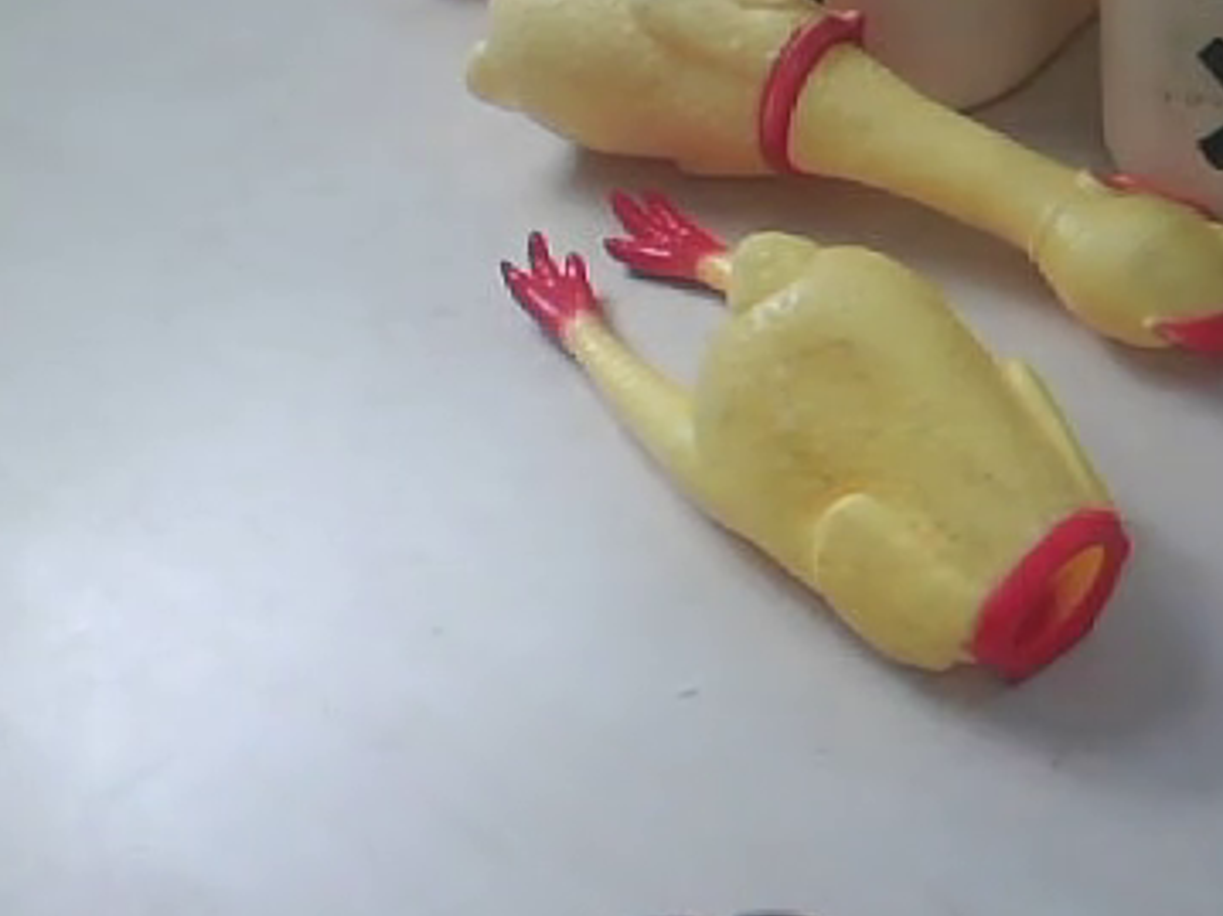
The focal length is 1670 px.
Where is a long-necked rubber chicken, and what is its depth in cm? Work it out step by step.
Location: (897, 461)
Edges: (730, 526), (935, 290)
Size in pixels = sqrt((935 - 730)**2 + (526 - 290)**2) = 313 px
Real size ~ 8.2 cm
Depth = focal length * real size / size in pixels = 1670 * 8.2 / 313 = 43.8 cm
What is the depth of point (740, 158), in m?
0.531
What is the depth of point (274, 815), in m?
0.443
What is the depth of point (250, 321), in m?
0.558
